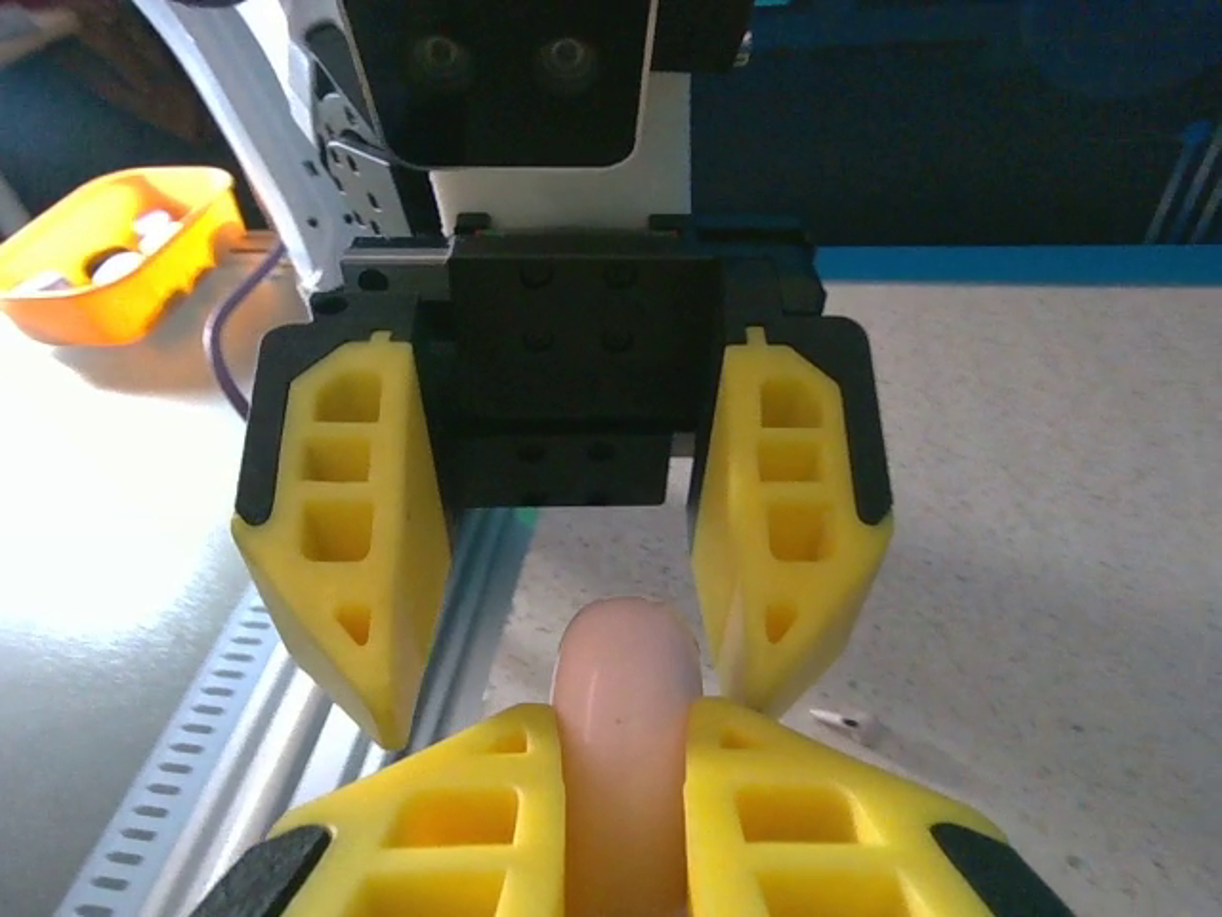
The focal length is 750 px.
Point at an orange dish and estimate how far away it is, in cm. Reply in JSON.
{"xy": [104, 249], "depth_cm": 76.1}
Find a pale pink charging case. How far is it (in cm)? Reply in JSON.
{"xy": [627, 669], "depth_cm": 9.1}
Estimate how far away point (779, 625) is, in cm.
11.2
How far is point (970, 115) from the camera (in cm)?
61.6
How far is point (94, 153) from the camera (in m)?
1.91
